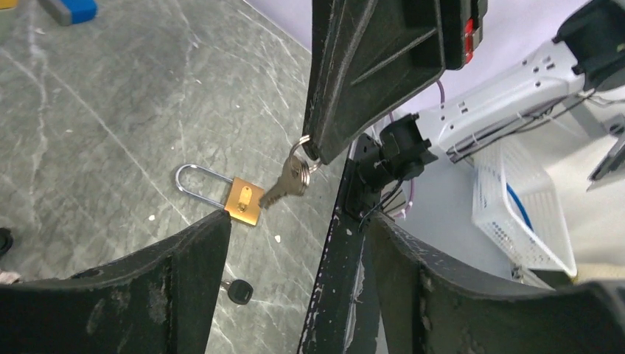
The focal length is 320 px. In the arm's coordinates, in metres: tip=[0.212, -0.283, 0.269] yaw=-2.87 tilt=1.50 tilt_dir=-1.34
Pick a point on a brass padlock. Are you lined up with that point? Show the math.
Brass padlock: pixel (242, 206)
Spot straight below the gripper: (176, 312)
Offset right in the image ~ 0.047 m
Offset up in the image ~ 0.133 m
Image right, in the arm's axes = (cos(yaw), sin(yaw)) = (cos(-2.87), sin(-2.87)) = (-0.963, -0.268)
Image up, in the arm's axes = (-sin(yaw), cos(yaw)) = (0.268, -0.963)
Move = offset right * image right + offset up * image up = 0.047 * (-0.963, -0.268) + 0.133 * (0.268, -0.963) = (-0.010, -0.141) m
New position = tip + move = (0.212, -0.283) + (-0.010, -0.141) = (0.202, -0.424) m
Distance to move = sqrt((-0.010)**2 + (-0.141)**2) = 0.141 m
Lined up (within 0.02 m)? 0.141 >= 0.02, so no
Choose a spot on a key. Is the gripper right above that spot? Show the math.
Key: pixel (239, 289)
Spot straight below the gripper: (176, 312)
Offset right in the image ~ 0.064 m
Offset up in the image ~ 0.033 m
Image right, in the arm's axes = (cos(yaw), sin(yaw)) = (cos(-2.87), sin(-2.87)) = (-0.963, -0.268)
Image up, in the arm's axes = (-sin(yaw), cos(yaw)) = (0.268, -0.963)
Move = offset right * image right + offset up * image up = 0.064 * (-0.963, -0.268) + 0.033 * (0.268, -0.963) = (-0.053, -0.049) m
New position = tip + move = (0.212, -0.283) + (-0.053, -0.049) = (0.159, -0.332) m
Distance to move = sqrt((-0.053)**2 + (-0.049)**2) = 0.072 m
Lined up (within 0.02 m)? 0.072 >= 0.02, so no
